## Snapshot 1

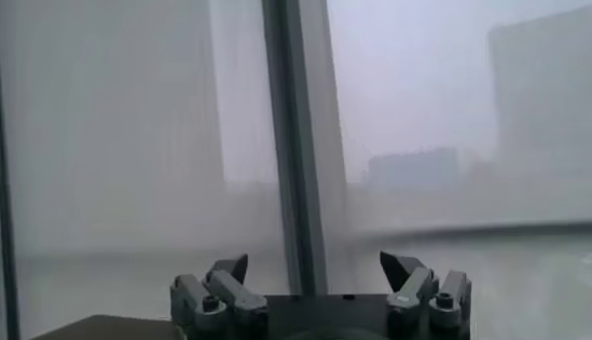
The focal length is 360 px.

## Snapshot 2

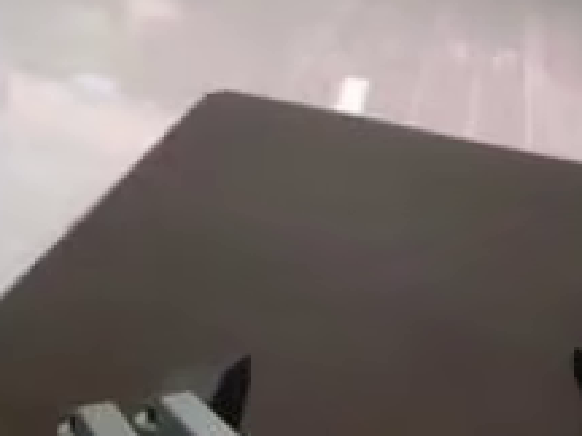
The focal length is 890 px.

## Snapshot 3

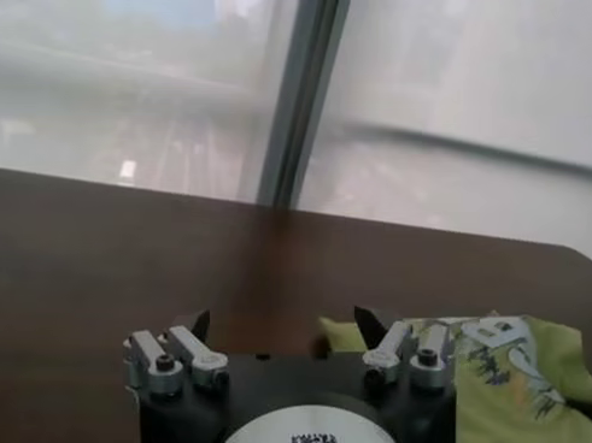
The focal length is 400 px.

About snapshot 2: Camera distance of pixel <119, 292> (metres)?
That's 0.492 meters.
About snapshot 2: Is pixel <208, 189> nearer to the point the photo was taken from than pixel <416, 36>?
Yes
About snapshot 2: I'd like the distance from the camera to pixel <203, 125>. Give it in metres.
Its depth is about 0.685 meters.
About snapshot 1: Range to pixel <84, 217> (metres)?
About 1.171 meters from the camera.
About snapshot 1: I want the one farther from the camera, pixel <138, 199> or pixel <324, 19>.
pixel <138, 199>
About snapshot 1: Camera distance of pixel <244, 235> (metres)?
Looks like 0.947 meters.
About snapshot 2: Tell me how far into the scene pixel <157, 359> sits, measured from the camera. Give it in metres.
Depth: 0.444 meters.
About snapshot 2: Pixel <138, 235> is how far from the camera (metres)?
Around 0.544 meters.
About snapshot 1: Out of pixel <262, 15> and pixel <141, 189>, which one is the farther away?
That's pixel <141, 189>.
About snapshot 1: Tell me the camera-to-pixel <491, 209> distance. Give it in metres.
Depth: 0.727 meters.
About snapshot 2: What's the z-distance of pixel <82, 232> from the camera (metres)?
Approximately 0.542 meters.
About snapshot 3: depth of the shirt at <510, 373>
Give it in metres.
Roughly 0.435 meters.
